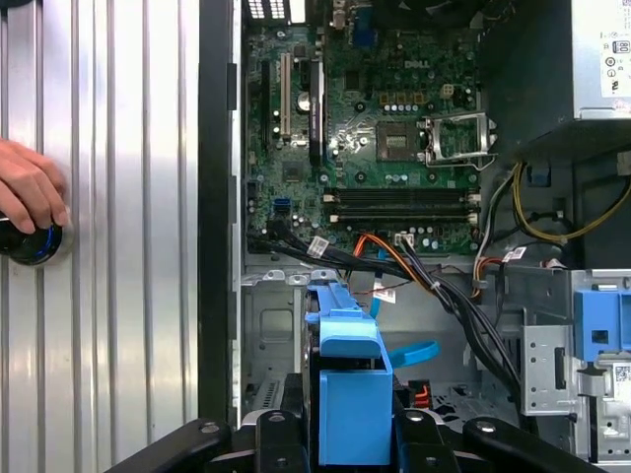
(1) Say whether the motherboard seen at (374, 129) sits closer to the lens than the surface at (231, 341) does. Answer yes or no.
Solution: No.
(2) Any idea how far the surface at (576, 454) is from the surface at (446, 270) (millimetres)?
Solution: I get 193 millimetres.
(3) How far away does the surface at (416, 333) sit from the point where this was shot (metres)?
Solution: It's about 0.424 metres away.
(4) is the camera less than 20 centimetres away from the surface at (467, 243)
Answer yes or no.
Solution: No.
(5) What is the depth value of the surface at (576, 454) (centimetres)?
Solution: The depth is 26.6 centimetres.
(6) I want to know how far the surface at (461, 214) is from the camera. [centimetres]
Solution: Approximately 40.2 centimetres.
